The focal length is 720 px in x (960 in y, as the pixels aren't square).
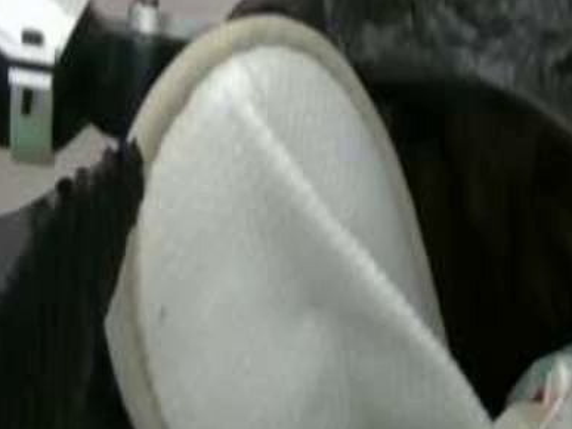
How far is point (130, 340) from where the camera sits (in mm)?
205

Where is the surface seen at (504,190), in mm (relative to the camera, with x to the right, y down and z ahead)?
(79, -7, 250)

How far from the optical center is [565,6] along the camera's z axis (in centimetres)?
22.1

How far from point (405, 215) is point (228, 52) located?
81 millimetres

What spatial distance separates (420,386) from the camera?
8.32 inches

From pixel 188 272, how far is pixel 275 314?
0.027 meters

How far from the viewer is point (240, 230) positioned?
20.8 cm

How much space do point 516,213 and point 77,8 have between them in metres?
0.156

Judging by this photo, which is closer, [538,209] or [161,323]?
[161,323]

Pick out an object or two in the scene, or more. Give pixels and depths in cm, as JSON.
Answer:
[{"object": "white slipper", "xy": [286, 338], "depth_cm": 21.4}]

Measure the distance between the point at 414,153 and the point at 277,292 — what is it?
0.247 feet

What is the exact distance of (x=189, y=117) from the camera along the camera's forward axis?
20.4 centimetres

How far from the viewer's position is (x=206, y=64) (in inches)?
8.02

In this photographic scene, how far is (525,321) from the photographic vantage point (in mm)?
278

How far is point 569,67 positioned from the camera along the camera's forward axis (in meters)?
0.223

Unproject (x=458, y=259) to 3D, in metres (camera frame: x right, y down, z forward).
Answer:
(0.068, 0.013, 0.275)

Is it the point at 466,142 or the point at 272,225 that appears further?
the point at 466,142
